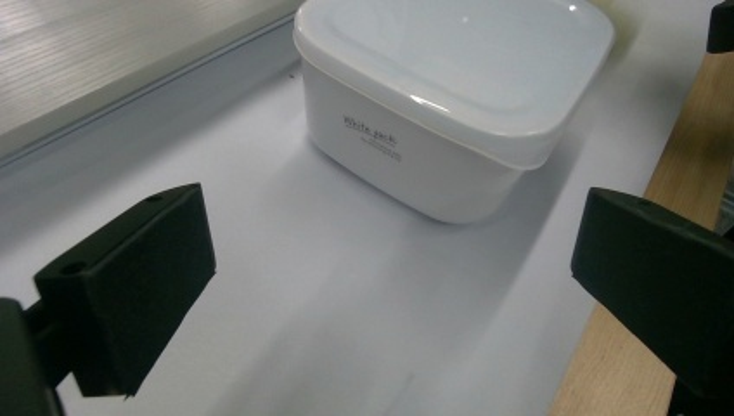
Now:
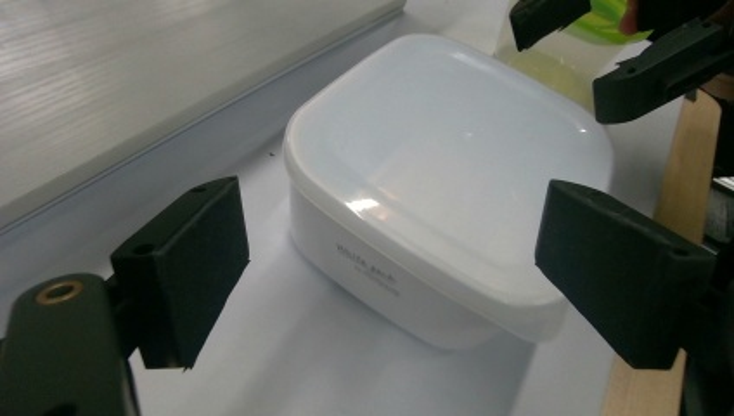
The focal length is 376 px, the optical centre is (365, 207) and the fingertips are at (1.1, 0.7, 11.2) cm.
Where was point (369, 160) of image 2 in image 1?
[368, 32]
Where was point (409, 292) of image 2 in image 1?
[408, 149]
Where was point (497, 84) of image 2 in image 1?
out of view
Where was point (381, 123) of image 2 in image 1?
[380, 8]
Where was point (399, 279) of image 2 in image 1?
[398, 138]
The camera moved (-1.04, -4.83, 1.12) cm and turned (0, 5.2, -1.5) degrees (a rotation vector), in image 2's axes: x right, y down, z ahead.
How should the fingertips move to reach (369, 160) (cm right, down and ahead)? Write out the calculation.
Same point in image 1: (368, 32)
Lens distortion: small
Corrected for the turn = (368, 32) rotated by (0, -5.2, 1.5) degrees = (338, 31)
Shift in y = 31 - 160 = -129 px
Pixels from centre = 31 - 207 = -176 px
Depth = (focal length * move down - pixels from centre * move ahead) / shift = (376 * (-4.83) - (-176) * 1.12) / (-129) = (-1816.08 - (-197.12)) / (-129) = -1618.96 / (-129) = 12.6 cm
Right of the camera = (x - centre x) * depth / focal length = (369 - 365) * 12.6 / 376 = 0.1 cm
Down from the camera = (y - centre y) * depth / focal length = (160 - 207) * 12.6 / 376 = -1.6 cm
From the fingertips = (right, down, depth) - fingertips = (0.1, -1.6, 12.6) - (1.1, 0.7, 11.2) = (-1.0, -2.3, 1.4) cm
Would closing now pinch that exact spot? no
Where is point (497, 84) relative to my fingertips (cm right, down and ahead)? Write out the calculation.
Same point in image 1: out of view, so can't triangulate
Depth: about 16.5 cm
Right of the camera = (x - centre x) * depth / focal length = (497 - 365) * 16.5 / 376 = 5.8 cm
Down from the camera = (y - centre y) * depth / focal length = (84 - 207) * 16.5 / 376 = -5.4 cm
From the fingertips = (right, down, depth) - fingertips = (5.8, -5.4, 16.5) - (1.1, 0.7, 11.2) = (4.7, -6.1, 5.3) cm
Would closing now pinch that exact spot? no
